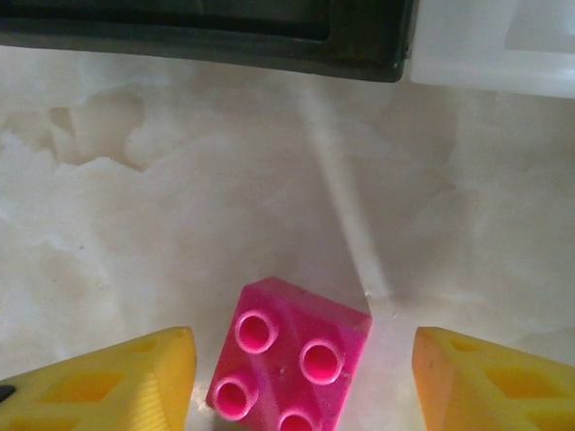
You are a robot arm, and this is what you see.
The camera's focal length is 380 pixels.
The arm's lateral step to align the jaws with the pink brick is 0.2 centimeters to the left.
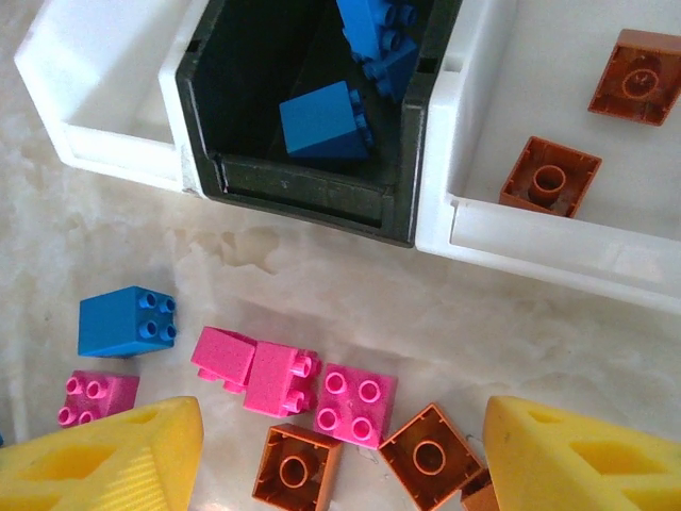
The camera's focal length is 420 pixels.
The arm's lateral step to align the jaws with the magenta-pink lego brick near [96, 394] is 13.4 centimeters to the left.
